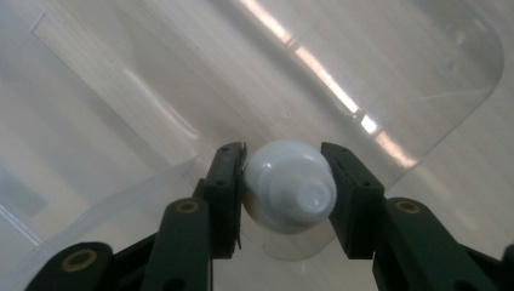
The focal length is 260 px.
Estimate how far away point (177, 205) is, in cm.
7.0
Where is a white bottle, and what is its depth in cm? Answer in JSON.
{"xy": [290, 184], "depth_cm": 7.1}
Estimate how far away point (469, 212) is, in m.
0.15
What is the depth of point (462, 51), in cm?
14.3
